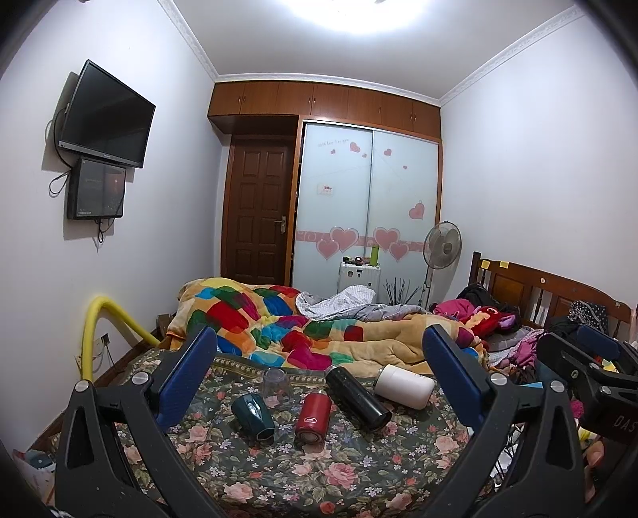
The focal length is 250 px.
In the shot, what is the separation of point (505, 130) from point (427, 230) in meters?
1.322

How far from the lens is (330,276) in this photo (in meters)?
2.369

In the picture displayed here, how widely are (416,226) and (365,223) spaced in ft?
1.766

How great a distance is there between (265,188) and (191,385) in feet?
9.514

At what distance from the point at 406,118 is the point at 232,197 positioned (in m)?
2.184

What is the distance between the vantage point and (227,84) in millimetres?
2003

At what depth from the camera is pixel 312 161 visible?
7.294ft

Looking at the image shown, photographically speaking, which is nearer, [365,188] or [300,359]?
[300,359]

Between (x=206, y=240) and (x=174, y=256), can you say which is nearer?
(x=174, y=256)

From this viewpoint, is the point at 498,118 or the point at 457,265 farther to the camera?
the point at 457,265

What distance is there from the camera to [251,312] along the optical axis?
40.16 inches

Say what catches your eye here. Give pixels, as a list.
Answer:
- floral cloth (279, 474)

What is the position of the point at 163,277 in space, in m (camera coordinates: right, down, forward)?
(-1.248, 0.169, 1.672)

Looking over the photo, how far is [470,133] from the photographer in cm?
167.0

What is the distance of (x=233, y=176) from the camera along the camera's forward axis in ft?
9.018

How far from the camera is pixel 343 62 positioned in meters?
1.714

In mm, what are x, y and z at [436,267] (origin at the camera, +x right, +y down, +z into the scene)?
(982, 91, 1912)

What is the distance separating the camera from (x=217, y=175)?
2663 millimetres
